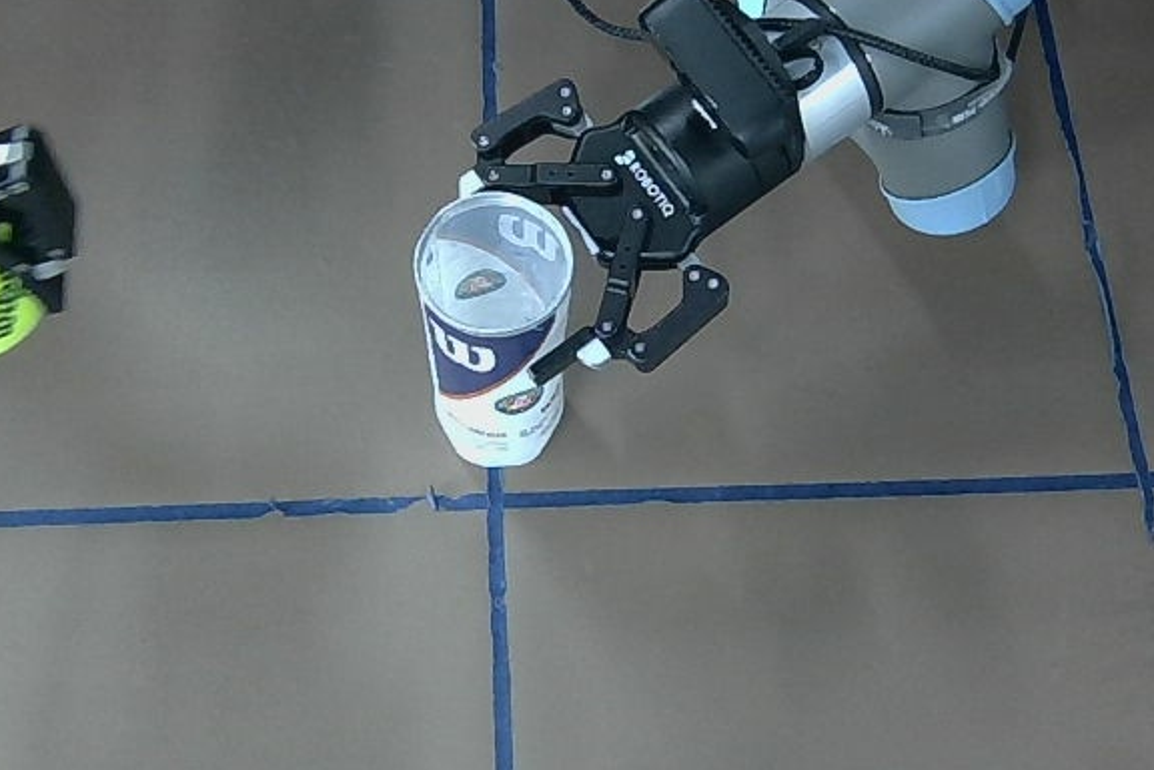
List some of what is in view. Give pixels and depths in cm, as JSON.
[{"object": "clear tennis ball can", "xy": [495, 269], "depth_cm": 74.7}]
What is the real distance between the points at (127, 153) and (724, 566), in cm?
47.6
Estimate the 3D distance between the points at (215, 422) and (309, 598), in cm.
12.5
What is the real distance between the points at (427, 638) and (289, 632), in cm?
8.0
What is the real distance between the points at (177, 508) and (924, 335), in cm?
47.7
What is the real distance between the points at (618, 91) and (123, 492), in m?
0.420
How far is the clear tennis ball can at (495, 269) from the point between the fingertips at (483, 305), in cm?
6.0
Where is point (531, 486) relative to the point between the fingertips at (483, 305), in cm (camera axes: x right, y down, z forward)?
1.8, 10.6, 14.8
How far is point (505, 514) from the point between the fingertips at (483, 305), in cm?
18.7
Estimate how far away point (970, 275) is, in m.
0.914
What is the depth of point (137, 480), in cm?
83.3
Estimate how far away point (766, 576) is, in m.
0.820
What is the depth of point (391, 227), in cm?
91.0
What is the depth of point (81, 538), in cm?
81.5
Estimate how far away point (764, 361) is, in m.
0.879
